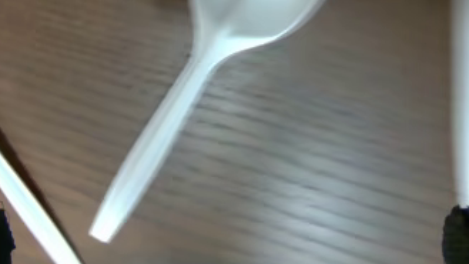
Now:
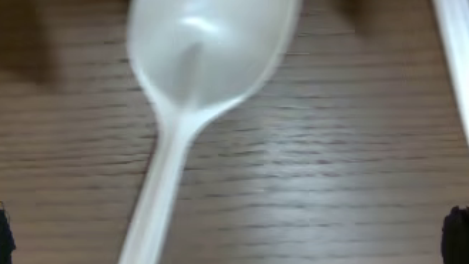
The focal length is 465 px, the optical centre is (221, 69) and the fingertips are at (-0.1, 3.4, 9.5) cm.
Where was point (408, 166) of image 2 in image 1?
[402, 156]
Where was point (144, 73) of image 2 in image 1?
out of view
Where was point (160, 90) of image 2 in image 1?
[203, 11]
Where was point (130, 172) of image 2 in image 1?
[160, 82]
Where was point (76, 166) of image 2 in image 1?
[119, 63]
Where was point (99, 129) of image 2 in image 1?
[147, 36]
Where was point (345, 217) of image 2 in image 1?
[333, 187]
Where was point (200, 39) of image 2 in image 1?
out of view
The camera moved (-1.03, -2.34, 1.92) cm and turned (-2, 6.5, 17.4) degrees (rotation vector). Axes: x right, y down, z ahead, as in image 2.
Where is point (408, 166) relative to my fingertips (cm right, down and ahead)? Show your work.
In image 1: (402, 156)
Lens distortion: small
Corrected for the turn = (402, 156) rotated by (2, -6.5, -17.4) degrees = (358, 89)
Disparity in y = 89 - 166 = -77 px
Pixels from centre = 89 - 69 = 20 px
Depth = (focal length × move down - pixels from centre × move ahead) / disparity = (465 × (-2.34) - 20 × 1.92) / (-77) = (-1088.1 - 38.4) / (-77) = -1126.5 / (-77) = 14.6 cm
Right of the camera = (x - centre x) × depth / focal length = (408 - 221) × 14.6 / 465 = 5.9 cm
Down from the camera = (y - centre y) × depth / focal length = (166 - 69) × 14.6 / 465 = 3.0 cm
Offset = (right, down, depth) - fingertips = (5.9, 3.0, 14.6) - (-0.1, 3.4, 9.5) = (6.0, -0.4, 5.1) cm
Would closing now pinch that exact spot? no
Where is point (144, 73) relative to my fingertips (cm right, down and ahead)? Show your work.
In image 1: out of view, so can't triangulate
Estimated depth ≈ 11.9 cm
Right of the camera = (x - centre x) × depth / focal length = (144 - 221) × 11.9 / 465 = -2.0 cm
Down from the camera = (y - centre y) × depth / focal length = (73 - 69) × 11.9 / 465 = 0.1 cm
Offset = (right, down, depth) - fingertips = (-2.0, 0.1, 11.9) - (-0.1, 3.4, 9.5) = (-1.9, -3.3, 2.4) cm
Would closing now pinch that exact spot? no
